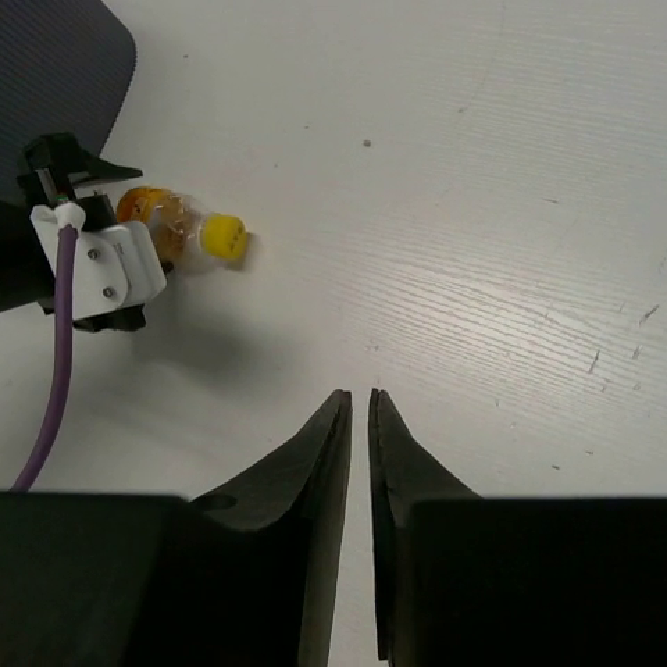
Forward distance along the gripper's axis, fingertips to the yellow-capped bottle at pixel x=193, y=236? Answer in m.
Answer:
About 0.240 m
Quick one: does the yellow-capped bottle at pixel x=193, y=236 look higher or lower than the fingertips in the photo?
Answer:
Higher
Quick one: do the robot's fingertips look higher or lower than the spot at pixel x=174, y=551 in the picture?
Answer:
Higher
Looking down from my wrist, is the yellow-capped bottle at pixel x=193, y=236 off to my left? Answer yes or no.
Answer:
Yes
